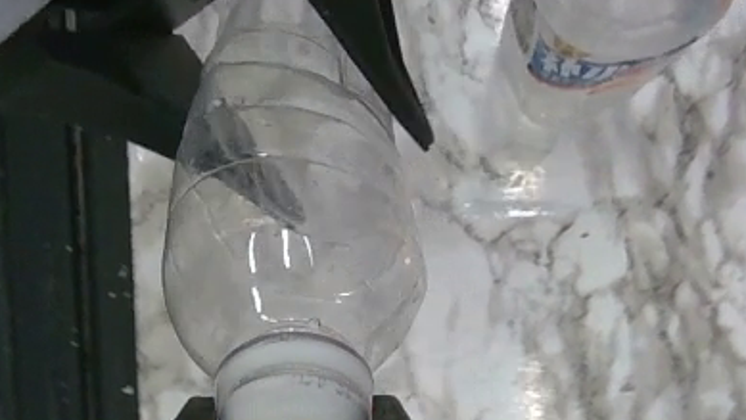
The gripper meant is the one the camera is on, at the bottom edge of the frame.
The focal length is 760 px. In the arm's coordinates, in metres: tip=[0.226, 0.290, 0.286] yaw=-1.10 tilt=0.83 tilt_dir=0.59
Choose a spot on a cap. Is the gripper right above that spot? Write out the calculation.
Cap: pixel (294, 392)
Spot straight below the gripper: (300, 414)
Error right in the picture ≈ 0.001 m
Error up in the picture ≈ 0.007 m
Picture right, in the arm's axes = (cos(yaw), sin(yaw)) = (cos(-1.10), sin(-1.10)) = (0.454, -0.891)
Picture up, in the arm's axes = (-sin(yaw), cos(yaw)) = (0.891, 0.454)
Move = error right × picture right + error up × picture up = 0.001 × (0.454, -0.891) + 0.007 × (0.891, 0.454) = (0.007, 0.002) m
Goal = tip + move = (0.226, 0.290) + (0.007, 0.002) = (0.233, 0.292) m
Distance to move = √(0.007² + 0.002²) = 0.007 m
Lined up (within 0.02 m)? 0.007 < 0.02, so yes
